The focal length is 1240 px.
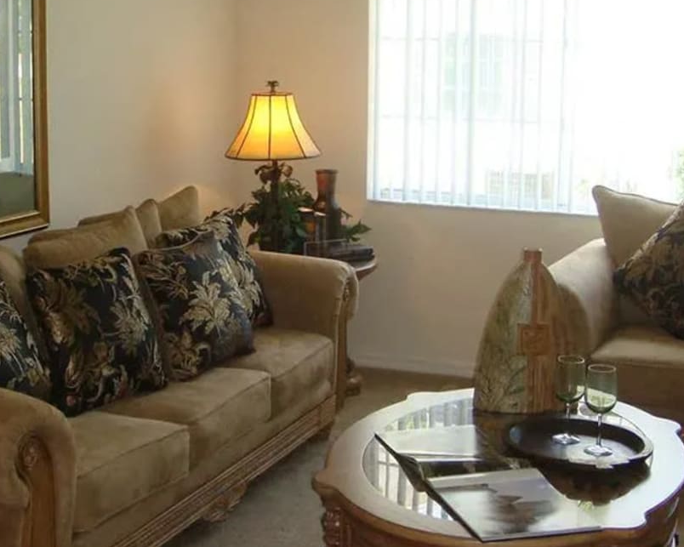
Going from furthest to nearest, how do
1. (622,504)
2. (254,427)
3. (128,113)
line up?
(128,113) > (254,427) > (622,504)

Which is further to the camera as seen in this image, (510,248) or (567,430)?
(510,248)

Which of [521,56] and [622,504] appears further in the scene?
[521,56]

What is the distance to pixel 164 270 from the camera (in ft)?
13.3

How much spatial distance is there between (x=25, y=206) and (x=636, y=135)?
260cm

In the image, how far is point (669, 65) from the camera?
17.2 ft

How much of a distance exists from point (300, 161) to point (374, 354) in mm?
982

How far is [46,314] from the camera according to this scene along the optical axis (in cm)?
358

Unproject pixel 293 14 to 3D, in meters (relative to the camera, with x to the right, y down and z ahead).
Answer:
(-0.23, -1.20, 5.77)

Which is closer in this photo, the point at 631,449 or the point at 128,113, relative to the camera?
the point at 631,449

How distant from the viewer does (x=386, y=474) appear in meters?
3.13

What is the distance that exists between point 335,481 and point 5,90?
1.97 meters

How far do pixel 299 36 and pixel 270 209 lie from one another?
102cm

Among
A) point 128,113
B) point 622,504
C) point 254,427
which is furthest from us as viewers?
point 128,113

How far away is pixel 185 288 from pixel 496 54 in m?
2.12

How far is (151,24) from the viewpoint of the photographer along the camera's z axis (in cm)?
514

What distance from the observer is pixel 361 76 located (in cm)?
570

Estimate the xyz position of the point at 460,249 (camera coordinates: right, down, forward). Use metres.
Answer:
(0.54, -0.11, 5.67)

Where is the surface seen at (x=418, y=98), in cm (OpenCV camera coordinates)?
(35, -80, 564)

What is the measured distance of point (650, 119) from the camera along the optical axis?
5.31 meters

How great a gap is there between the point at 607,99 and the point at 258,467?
92.2 inches

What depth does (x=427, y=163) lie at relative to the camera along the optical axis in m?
5.68

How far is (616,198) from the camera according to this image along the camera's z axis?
16.2 feet
